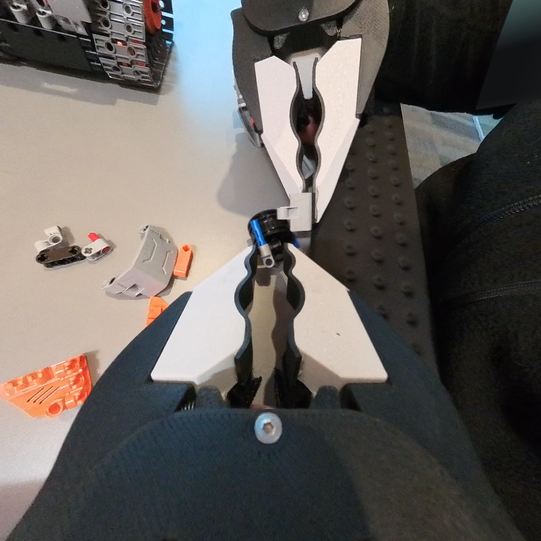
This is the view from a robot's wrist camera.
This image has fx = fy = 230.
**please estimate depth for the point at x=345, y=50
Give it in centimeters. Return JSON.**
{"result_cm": 13}

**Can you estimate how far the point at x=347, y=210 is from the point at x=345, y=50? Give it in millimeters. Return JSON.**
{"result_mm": 97}

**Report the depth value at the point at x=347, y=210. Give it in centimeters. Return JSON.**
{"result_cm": 19}

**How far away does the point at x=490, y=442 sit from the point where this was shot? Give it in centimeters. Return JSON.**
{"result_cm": 13}

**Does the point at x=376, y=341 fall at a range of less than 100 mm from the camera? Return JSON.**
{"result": true}

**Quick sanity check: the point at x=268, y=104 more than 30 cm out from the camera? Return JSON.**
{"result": false}

